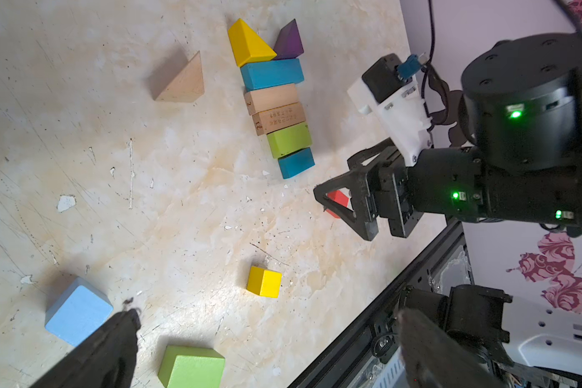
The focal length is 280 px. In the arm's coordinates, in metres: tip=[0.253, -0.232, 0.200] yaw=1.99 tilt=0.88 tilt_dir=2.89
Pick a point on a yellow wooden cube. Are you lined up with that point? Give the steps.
Yellow wooden cube: pixel (264, 280)
Spot straight below the gripper: (134, 264)
Gap right in the picture ≈ 0.124 m
Gap up in the picture ≈ -0.021 m
Picture right, in the arm's axes = (cos(yaw), sin(yaw)) = (cos(1.99), sin(1.99)) = (-0.407, 0.913)
Picture up, in the arm's axes = (-sin(yaw), cos(yaw)) = (-0.913, -0.407)
Move = gap right × picture right + gap up × picture up = 0.124 × (-0.407, 0.913) + (-0.021) × (-0.913, -0.407) = (-0.031, 0.122) m
New position = tip + move = (0.253, -0.232) + (-0.031, 0.122) = (0.222, -0.110) m
Length of the move = √((-0.031)² + 0.122²) = 0.126 m
Lined up (within 0.02 m)? 0.126 ≥ 0.02, so no
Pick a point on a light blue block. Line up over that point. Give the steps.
Light blue block: pixel (78, 313)
Spot straight below the gripper: (134, 264)
Gap right in the picture ≈ -0.040 m
Gap up in the picture ≈ -0.024 m
Picture right, in the arm's axes = (cos(yaw), sin(yaw)) = (cos(1.99), sin(1.99)) = (-0.407, 0.913)
Picture up, in the arm's axes = (-sin(yaw), cos(yaw)) = (-0.913, -0.407)
Move = gap right × picture right + gap up × picture up = -0.040 × (-0.407, 0.913) + (-0.024) × (-0.913, -0.407) = (0.038, -0.027) m
New position = tip + move = (0.253, -0.232) + (0.038, -0.027) = (0.291, -0.259) m
Length of the move = √(0.038² + (-0.027)²) = 0.047 m
Lined up before moving (within 0.02 m)? 0.047 ≥ 0.02, so no
